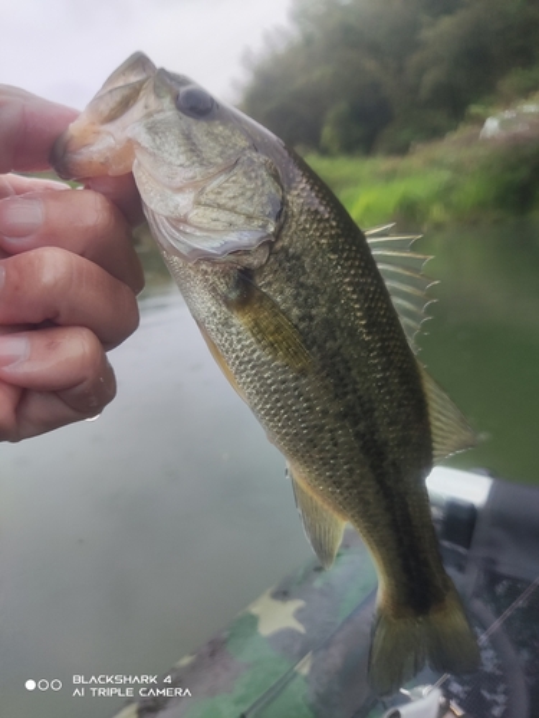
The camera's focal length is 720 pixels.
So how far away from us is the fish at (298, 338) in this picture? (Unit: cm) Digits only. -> 19.8
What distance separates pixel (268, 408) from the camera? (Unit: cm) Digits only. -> 20.4
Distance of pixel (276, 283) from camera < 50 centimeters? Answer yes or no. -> yes
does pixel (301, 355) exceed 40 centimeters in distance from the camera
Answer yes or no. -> no
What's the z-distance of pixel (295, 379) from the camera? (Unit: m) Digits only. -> 0.202
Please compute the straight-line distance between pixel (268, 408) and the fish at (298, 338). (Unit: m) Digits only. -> 0.022
